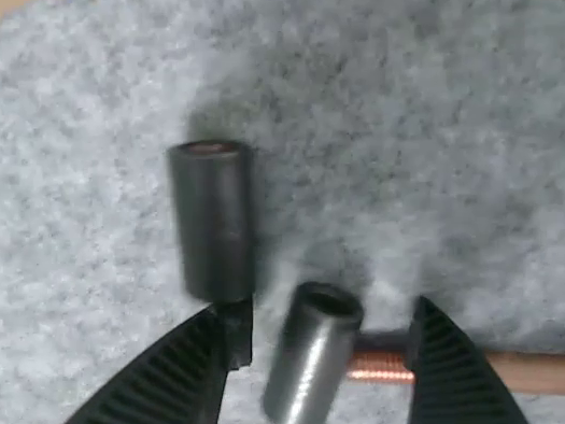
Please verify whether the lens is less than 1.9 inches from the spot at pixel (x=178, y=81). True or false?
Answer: False
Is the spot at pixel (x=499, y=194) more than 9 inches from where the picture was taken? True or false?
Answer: False
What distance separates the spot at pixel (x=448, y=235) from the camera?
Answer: 4.6 inches
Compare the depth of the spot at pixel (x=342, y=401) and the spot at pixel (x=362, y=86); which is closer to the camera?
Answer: The spot at pixel (x=362, y=86)
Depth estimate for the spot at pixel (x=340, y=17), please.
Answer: 4.1 inches
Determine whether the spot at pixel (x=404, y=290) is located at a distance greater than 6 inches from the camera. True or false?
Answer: False
